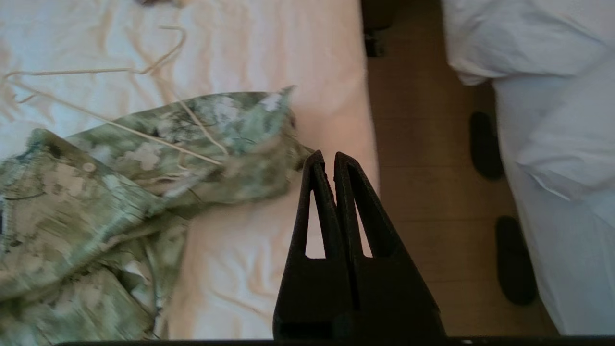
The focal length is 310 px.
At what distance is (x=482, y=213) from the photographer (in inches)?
40.76

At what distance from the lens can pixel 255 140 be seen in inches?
16.27

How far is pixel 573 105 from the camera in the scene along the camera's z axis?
551mm

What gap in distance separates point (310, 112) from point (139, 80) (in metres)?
0.292

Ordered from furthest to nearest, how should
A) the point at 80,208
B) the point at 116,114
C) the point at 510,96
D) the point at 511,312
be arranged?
the point at 511,312, the point at 510,96, the point at 116,114, the point at 80,208

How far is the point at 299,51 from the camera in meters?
0.543

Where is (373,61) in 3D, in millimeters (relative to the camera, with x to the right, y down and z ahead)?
(264, -465, 1254)

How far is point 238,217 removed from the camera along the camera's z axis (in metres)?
0.423

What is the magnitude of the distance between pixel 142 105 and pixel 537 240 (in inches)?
33.35

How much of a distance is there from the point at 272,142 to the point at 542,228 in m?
0.658

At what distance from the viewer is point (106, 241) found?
34.5 centimetres

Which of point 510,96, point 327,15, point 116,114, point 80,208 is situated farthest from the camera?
point 510,96

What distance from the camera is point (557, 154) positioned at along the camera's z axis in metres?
0.569

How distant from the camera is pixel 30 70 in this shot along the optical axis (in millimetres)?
514

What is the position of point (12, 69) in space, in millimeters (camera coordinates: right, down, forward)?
(-499, -178, 513)

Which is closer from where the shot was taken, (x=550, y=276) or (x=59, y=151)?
(x=59, y=151)

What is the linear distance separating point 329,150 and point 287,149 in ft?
0.366

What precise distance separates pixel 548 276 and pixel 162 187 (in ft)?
2.576

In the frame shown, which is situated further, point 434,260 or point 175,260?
point 434,260

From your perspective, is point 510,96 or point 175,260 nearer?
point 175,260

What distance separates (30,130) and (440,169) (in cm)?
109.5

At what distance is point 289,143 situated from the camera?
0.394m

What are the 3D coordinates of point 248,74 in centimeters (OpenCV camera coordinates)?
(-10.2, -17.0, 52.1)
